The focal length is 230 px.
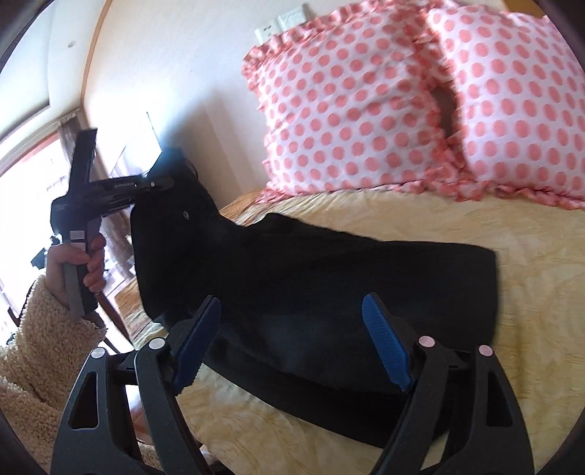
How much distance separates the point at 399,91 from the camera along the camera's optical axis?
12.43 inches

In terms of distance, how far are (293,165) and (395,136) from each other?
0.24 m

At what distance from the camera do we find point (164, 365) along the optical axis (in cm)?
6.1

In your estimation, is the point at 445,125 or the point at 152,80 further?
the point at 152,80

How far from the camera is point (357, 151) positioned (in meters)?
0.41

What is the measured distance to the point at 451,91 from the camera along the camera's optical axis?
11.59 inches

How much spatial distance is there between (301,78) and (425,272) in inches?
18.42

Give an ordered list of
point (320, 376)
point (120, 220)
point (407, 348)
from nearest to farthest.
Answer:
1. point (407, 348)
2. point (320, 376)
3. point (120, 220)

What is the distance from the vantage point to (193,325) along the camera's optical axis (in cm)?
8.3

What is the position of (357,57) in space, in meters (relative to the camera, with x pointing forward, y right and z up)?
(0.328, 0.130, 0.360)

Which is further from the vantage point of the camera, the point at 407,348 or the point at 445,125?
the point at 445,125

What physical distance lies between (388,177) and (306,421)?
1.317ft

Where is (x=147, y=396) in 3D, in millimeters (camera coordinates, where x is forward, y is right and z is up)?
(42, -41, -45)

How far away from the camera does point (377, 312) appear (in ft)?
0.31

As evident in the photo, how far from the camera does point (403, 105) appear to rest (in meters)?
0.33

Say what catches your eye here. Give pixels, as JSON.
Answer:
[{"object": "bright window", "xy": [29, 201]}, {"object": "yellow bedspread", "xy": [530, 292]}]

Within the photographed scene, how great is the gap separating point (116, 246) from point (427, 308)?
343.5cm

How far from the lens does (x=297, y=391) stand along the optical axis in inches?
5.66
